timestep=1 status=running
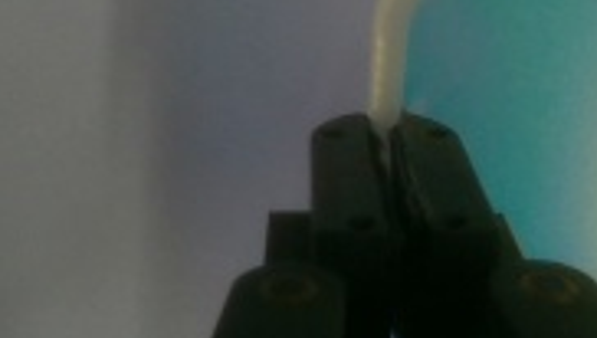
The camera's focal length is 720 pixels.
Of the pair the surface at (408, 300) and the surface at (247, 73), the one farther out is the surface at (247, 73).
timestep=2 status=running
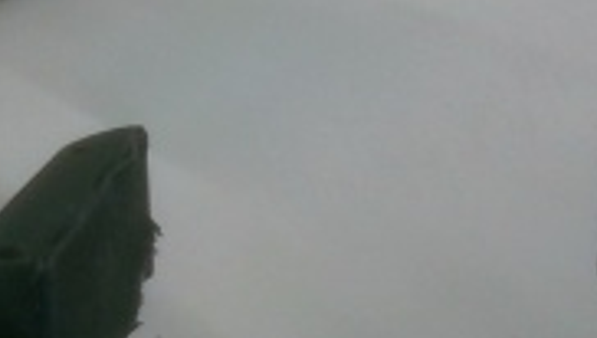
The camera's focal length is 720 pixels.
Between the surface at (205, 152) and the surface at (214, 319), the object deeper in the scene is the surface at (205, 152).
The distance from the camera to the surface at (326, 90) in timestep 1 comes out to 16.6 cm.
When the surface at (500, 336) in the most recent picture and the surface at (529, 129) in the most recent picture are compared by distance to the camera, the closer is the surface at (500, 336) in the most recent picture.
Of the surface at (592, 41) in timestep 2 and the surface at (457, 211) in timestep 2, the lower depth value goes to the surface at (457, 211) in timestep 2.
